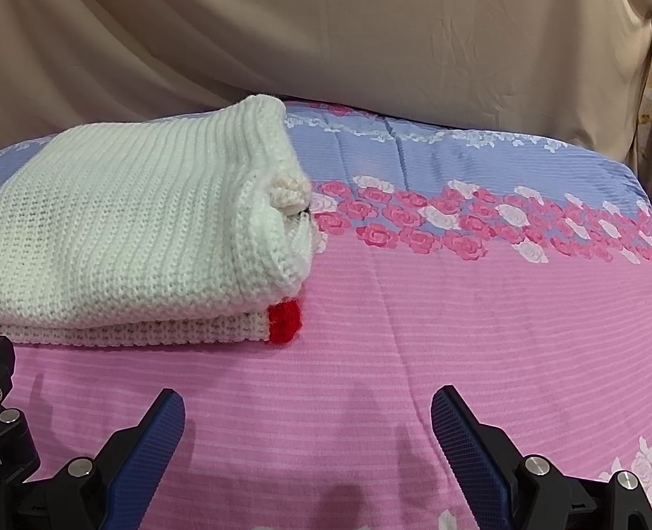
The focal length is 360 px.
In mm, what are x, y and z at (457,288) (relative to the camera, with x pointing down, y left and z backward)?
(14, -84, -218)

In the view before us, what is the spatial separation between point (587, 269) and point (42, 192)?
1.394ft

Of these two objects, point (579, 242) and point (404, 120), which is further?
point (404, 120)

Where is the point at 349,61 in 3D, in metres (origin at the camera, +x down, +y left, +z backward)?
(-0.290, -0.036, -0.453)

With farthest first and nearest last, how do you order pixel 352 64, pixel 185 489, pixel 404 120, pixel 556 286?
1. pixel 404 120
2. pixel 352 64
3. pixel 556 286
4. pixel 185 489

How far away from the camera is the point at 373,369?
16.1 centimetres

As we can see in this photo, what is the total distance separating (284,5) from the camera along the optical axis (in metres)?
0.384

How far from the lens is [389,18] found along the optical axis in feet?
1.335

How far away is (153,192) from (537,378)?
229 mm

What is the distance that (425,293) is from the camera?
0.687 feet

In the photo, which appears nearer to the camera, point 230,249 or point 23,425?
point 23,425

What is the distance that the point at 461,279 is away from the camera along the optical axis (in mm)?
226

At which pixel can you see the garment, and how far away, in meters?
(122, 241), 0.148 meters

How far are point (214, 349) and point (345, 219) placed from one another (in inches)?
5.89

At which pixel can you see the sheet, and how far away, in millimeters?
(508, 316), 202 millimeters

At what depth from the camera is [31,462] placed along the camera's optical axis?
0.066 meters

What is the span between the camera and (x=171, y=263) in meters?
0.141

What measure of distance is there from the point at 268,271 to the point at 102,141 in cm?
19.2

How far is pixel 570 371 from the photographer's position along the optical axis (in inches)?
6.71
